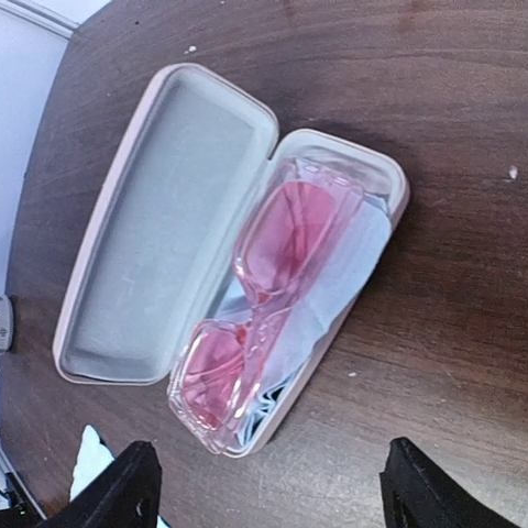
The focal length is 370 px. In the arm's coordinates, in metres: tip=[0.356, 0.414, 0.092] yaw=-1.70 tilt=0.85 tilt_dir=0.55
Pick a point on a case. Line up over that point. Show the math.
Case: at (200, 153)
Spot straight below the gripper: (369, 411)
Error right in the picture ≈ -0.057 m
Error up in the picture ≈ 0.120 m
Picture right, in the arm's axes = (cos(yaw), sin(yaw)) = (cos(-1.70), sin(-1.70)) = (-0.129, -0.992)
Picture up, in the arm's axes = (-sin(yaw), cos(yaw)) = (0.992, -0.129)
Move = error right × picture right + error up × picture up = -0.057 × (-0.129, -0.992) + 0.120 × (0.992, -0.129) = (0.126, 0.041) m
Goal = tip + move = (0.356, 0.414) + (0.126, 0.041) = (0.482, 0.455) m
Distance to move = √(0.126² + 0.041²) = 0.133 m
Already lined up (within 0.02 m)? 0.133 ≥ 0.02, so no
